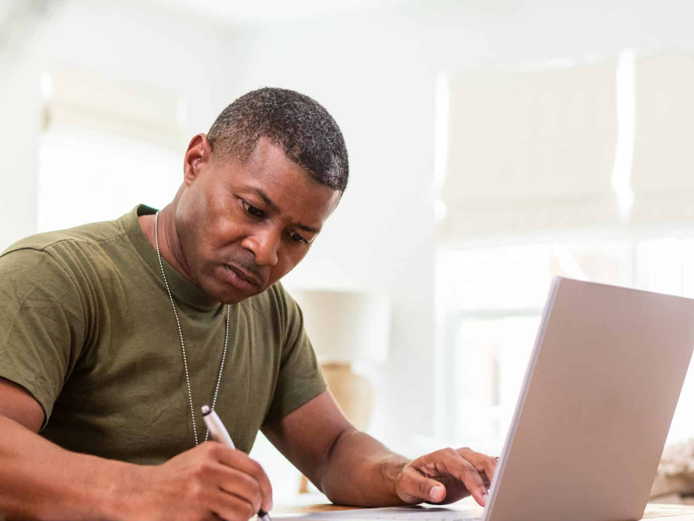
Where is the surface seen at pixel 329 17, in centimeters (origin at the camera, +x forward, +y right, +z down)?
(589, -9, -132)

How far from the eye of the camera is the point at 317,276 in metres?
5.79

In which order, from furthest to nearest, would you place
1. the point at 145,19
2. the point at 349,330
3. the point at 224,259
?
the point at 145,19 > the point at 349,330 > the point at 224,259

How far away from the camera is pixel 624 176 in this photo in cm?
505

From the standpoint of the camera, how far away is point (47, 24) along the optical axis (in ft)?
1.32

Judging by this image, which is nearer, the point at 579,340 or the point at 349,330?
the point at 579,340

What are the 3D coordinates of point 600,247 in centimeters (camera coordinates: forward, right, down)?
(514, 121, -6)

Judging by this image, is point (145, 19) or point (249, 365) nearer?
point (249, 365)

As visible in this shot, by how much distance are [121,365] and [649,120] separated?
3861 mm

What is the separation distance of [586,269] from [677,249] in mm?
430

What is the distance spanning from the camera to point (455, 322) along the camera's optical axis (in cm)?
544

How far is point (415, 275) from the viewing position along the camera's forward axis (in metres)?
5.50

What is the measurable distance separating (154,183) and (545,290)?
2.13 meters

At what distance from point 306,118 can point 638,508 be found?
0.76 meters

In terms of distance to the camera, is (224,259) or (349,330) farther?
(349,330)

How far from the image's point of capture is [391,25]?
573 cm

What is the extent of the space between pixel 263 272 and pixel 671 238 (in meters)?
3.65

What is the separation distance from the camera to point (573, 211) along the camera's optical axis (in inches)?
201

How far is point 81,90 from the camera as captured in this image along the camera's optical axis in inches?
207

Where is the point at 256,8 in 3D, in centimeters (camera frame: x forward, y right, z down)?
(581, -49, -135)

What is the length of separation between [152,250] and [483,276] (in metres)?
3.82

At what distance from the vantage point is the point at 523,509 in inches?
43.4

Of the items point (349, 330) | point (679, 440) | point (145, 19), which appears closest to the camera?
point (679, 440)
